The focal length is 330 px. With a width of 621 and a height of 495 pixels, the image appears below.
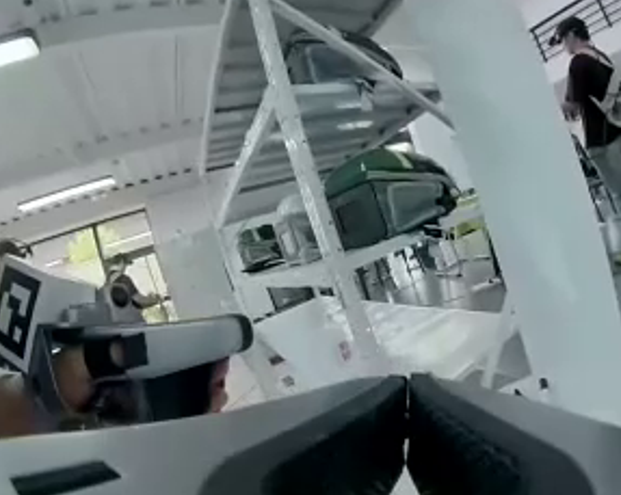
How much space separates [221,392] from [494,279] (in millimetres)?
2722

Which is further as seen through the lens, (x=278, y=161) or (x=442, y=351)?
(x=278, y=161)

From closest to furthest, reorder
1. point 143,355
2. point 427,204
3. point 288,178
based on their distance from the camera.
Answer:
1. point 143,355
2. point 427,204
3. point 288,178

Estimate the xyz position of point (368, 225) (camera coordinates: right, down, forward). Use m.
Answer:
(0.151, -0.056, 0.854)

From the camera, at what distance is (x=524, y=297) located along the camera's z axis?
754mm

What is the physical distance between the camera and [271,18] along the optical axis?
0.69m

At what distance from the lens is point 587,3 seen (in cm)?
313.2

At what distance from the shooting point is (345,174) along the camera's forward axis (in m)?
0.89

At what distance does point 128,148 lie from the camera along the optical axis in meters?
3.66

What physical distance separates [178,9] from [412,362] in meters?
2.55

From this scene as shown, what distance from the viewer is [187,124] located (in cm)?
383.4

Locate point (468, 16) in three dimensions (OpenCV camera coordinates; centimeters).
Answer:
(36.6, -59.6, 64.3)

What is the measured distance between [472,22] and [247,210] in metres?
1.64

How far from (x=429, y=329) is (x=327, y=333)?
62.1cm

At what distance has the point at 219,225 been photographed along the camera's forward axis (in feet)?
7.62

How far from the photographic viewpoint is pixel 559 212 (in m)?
0.64

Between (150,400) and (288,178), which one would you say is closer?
(150,400)

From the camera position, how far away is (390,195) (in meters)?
0.80

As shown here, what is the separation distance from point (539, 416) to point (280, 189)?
5.704 feet

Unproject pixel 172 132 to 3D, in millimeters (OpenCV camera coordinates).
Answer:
(-1671, -1294, 3795)

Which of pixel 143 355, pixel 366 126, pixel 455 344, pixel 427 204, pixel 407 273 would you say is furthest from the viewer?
pixel 407 273

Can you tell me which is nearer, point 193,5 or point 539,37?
point 193,5

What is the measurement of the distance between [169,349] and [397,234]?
675 mm
